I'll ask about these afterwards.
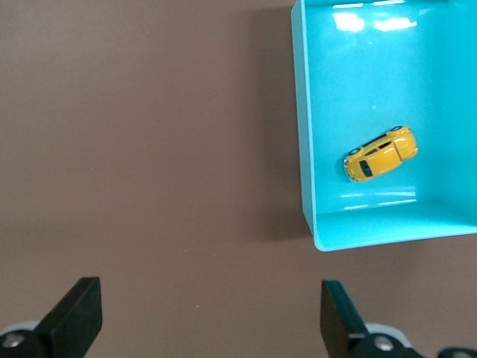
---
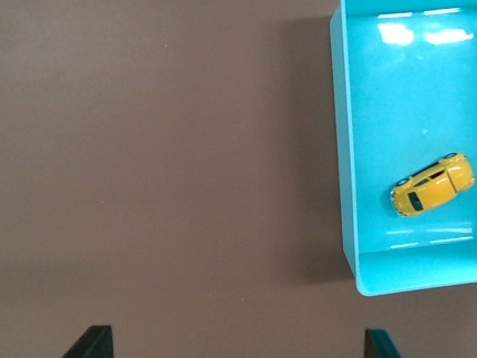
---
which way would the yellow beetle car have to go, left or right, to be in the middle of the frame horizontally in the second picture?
left
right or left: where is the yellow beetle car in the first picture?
right
